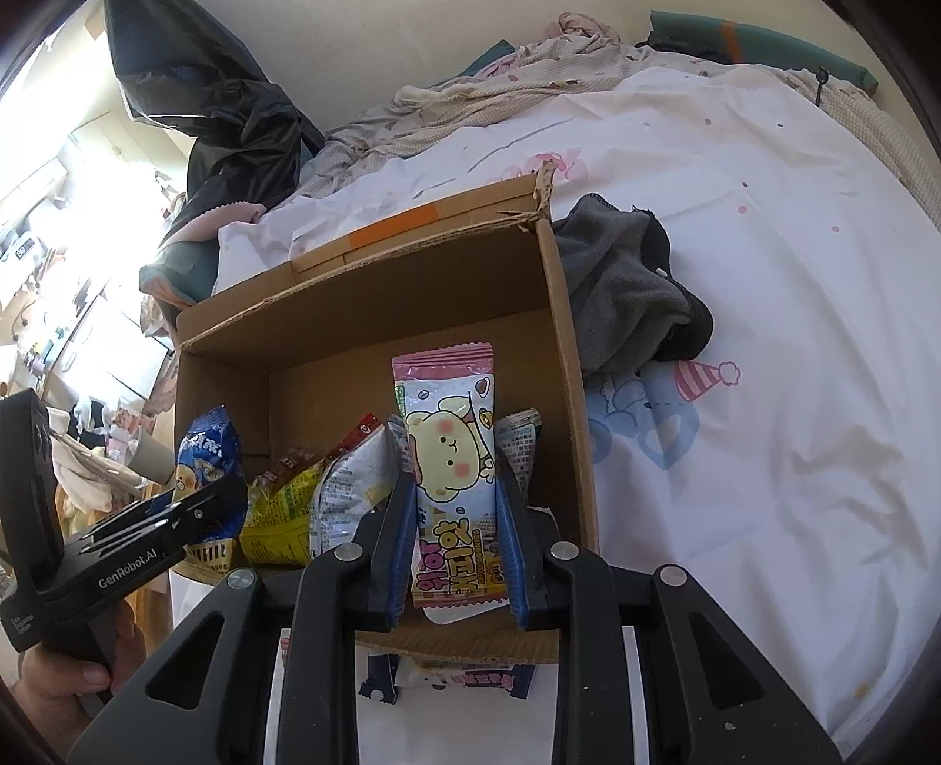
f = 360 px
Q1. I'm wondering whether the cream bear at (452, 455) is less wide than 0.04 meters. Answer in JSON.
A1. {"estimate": true}

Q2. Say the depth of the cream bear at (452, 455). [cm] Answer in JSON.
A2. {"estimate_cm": 11.8}

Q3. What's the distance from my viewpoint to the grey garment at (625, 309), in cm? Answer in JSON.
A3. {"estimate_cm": 21.4}

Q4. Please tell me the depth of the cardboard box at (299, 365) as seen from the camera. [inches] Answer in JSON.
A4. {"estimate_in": 12.0}

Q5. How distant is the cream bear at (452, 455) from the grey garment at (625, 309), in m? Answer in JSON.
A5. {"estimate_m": 0.165}

